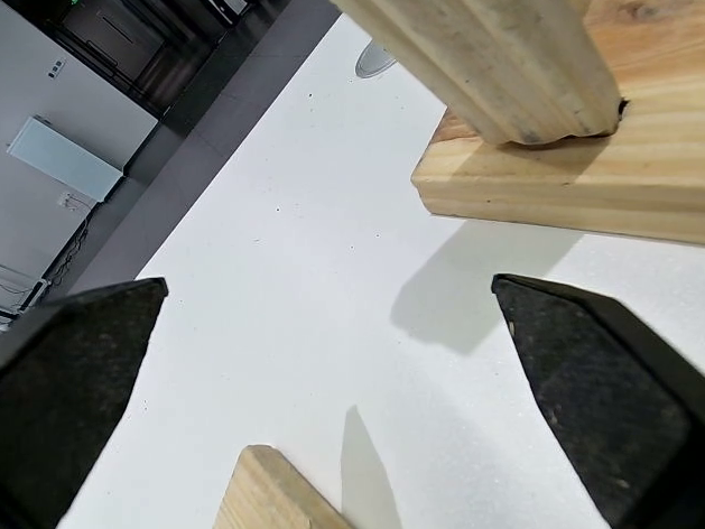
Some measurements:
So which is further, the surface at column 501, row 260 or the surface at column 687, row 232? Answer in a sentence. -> Measured from the camera, the farther of the surface at column 501, row 260 and the surface at column 687, row 232 is the surface at column 501, row 260.
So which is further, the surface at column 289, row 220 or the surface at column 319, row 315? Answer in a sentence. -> Measured from the camera, the farther of the surface at column 289, row 220 and the surface at column 319, row 315 is the surface at column 289, row 220.
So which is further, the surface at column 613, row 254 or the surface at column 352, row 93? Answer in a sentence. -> Measured from the camera, the farther of the surface at column 613, row 254 and the surface at column 352, row 93 is the surface at column 352, row 93.
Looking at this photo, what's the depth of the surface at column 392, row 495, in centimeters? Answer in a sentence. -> The surface at column 392, row 495 has a depth from the camera of 12.2 centimeters.
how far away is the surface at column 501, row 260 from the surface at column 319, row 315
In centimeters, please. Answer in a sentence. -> The Euclidean distance from the surface at column 319, row 315 to the surface at column 501, row 260 measures 10.3 centimeters.
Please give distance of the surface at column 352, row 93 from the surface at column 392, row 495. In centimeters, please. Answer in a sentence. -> The segment joining the surface at column 352, row 93 and the surface at column 392, row 495 has a length of 31.4 centimeters.
